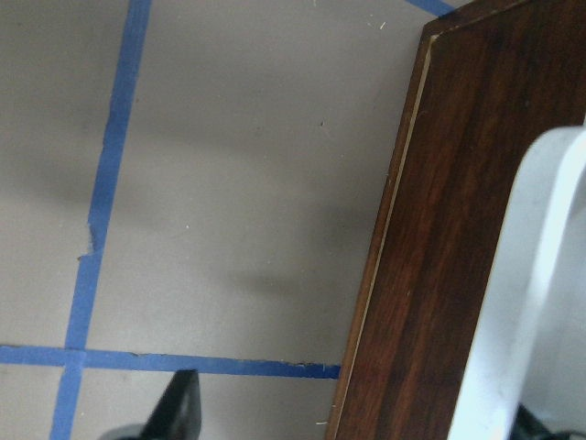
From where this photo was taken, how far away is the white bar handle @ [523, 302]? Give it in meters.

0.128

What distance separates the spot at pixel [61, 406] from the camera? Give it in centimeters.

22.0

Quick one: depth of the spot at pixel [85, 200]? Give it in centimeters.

21.1

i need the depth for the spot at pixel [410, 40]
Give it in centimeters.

26.6

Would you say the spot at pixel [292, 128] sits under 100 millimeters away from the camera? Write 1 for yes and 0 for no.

0

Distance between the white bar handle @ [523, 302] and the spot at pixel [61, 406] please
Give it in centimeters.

22.5

